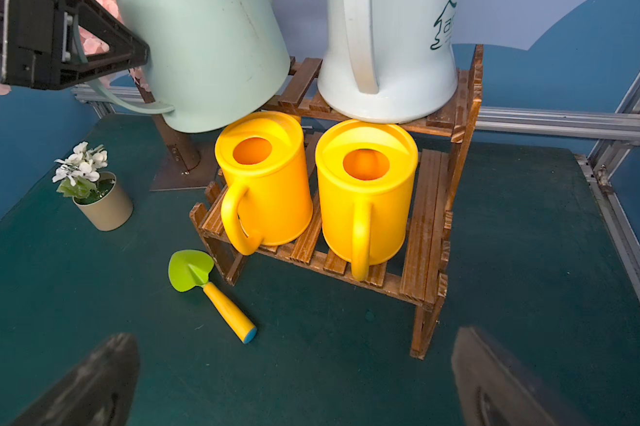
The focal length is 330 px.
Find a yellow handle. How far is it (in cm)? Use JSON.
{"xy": [206, 289], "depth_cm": 51.1}
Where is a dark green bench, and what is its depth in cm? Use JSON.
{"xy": [67, 326], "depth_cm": 53.1}
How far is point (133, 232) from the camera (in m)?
0.65
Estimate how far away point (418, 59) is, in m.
0.29
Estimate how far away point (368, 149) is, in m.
0.31
